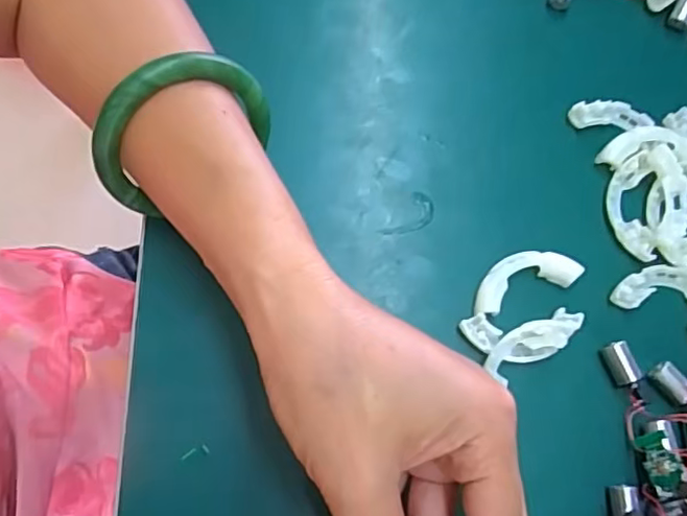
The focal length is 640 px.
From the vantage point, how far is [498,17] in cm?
35.6

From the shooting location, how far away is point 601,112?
13.19 inches

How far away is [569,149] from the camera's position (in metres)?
0.338

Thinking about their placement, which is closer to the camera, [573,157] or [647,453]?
[647,453]

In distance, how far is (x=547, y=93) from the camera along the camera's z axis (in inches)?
13.65

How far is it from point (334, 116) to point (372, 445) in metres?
0.189

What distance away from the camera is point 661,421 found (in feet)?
0.945

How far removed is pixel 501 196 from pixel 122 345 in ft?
0.827

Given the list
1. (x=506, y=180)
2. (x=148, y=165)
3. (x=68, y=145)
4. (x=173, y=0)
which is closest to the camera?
(x=148, y=165)

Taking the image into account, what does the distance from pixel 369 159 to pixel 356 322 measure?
130 millimetres

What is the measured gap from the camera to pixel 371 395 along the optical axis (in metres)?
0.209

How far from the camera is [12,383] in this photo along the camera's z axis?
32.6cm

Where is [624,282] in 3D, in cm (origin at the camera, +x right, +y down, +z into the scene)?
(13.7, 1.2, 31.1)

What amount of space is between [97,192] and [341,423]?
1068 mm

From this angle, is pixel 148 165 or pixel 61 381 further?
pixel 61 381

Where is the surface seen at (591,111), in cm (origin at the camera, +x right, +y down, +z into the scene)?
(13.0, -7.7, 33.4)

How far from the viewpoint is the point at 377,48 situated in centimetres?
34.6

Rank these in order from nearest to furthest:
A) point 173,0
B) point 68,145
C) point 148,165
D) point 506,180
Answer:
point 148,165
point 173,0
point 506,180
point 68,145

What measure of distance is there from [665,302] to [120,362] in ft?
1.033

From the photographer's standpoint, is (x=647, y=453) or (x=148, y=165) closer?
(x=148, y=165)

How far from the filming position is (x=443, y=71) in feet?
1.121

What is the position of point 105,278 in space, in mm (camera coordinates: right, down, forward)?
(-167, 14, 449)

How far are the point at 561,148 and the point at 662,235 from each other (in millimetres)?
67
